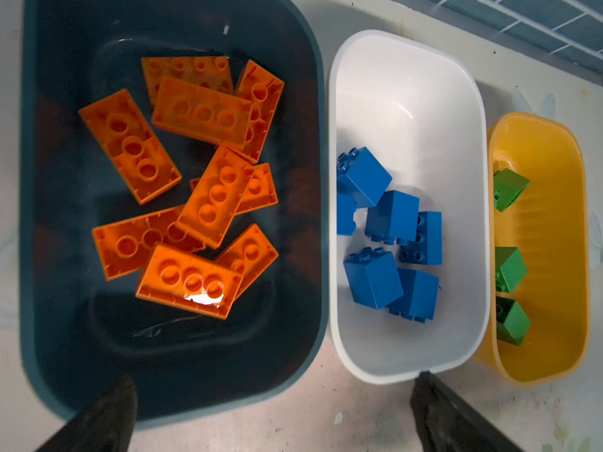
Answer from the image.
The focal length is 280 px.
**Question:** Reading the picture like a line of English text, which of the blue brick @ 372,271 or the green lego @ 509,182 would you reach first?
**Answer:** the blue brick

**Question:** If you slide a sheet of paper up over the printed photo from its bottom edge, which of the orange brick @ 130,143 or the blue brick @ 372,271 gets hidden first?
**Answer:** the blue brick

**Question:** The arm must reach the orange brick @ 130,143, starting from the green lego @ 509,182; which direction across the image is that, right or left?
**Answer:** left

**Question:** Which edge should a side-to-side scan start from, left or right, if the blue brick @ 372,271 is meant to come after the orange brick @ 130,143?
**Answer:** left

